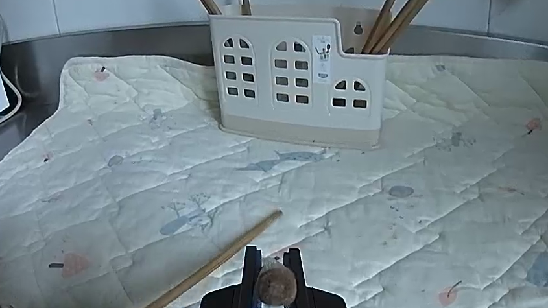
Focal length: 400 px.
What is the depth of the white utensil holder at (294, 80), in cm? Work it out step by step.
Real size: about 18.8 cm
Edges: (215, 73), (385, 78)
Size in the image = sqrt((385 - 215)^2 + (78 - 73)^2) = 170 px
Depth = focal length * real size / size in the image = 400 * 18.8 / 170 = 44.2 cm
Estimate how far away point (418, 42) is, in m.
0.461
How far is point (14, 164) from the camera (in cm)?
44.3
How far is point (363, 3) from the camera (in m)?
0.471
